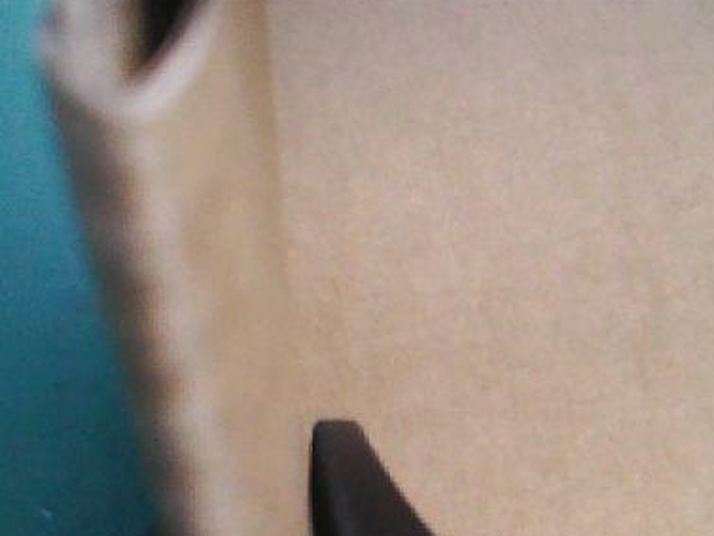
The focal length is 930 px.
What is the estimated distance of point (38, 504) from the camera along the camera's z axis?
0.221 meters

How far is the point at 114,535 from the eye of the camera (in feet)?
0.735

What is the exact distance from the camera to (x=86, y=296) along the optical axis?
0.723ft

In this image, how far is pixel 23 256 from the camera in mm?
217

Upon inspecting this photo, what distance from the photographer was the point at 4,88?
0.214m

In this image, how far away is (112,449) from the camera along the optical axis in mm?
223

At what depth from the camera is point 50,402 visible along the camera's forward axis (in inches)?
8.65
